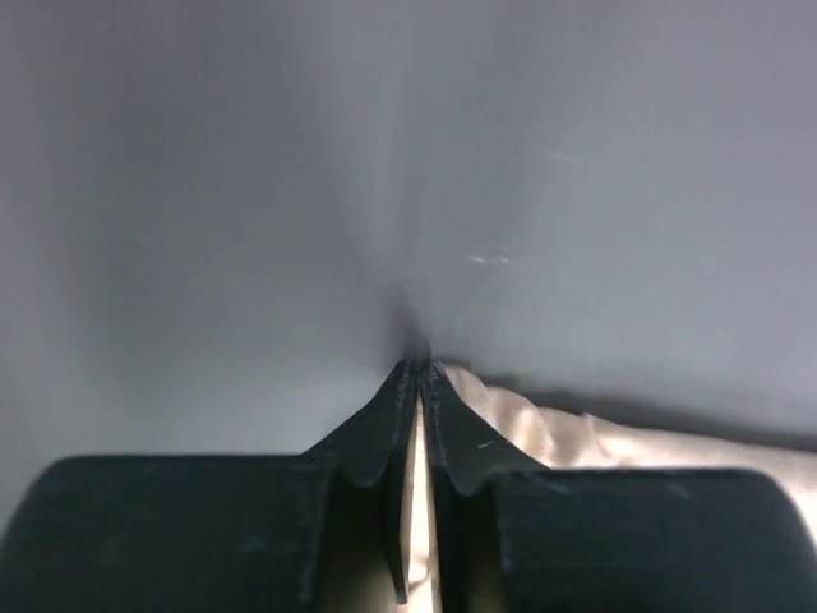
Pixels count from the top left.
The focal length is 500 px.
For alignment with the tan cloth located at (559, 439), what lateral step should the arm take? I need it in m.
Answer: 0.048 meters right.
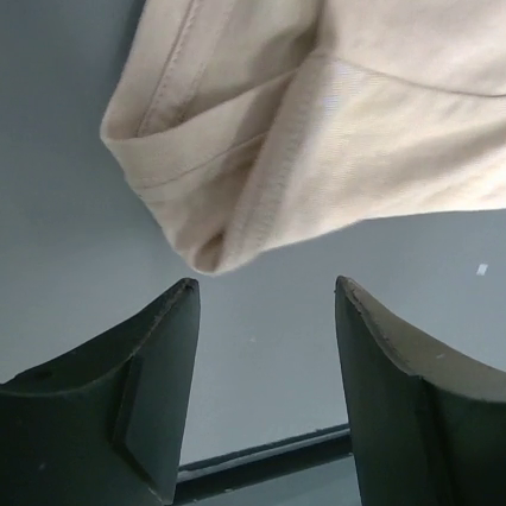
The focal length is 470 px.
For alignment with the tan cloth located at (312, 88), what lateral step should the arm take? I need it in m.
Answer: 0.015 meters right.
